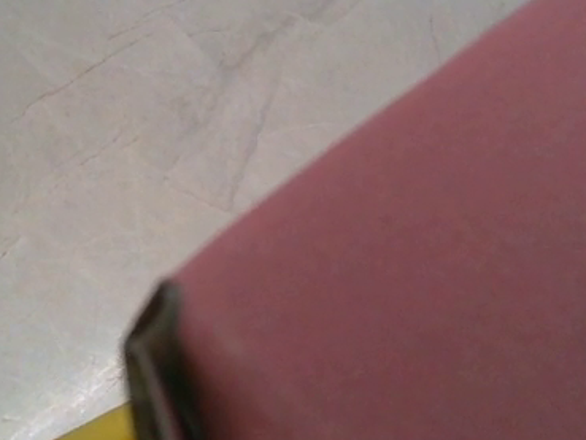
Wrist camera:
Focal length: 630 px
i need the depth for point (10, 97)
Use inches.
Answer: 9.2 in.
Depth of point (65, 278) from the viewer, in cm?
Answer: 26.1 cm.
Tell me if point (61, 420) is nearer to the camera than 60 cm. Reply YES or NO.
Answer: YES.
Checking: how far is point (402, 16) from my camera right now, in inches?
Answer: 15.1 in.
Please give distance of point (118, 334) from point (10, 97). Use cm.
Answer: 11.4 cm.
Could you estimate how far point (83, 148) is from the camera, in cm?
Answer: 25.8 cm.
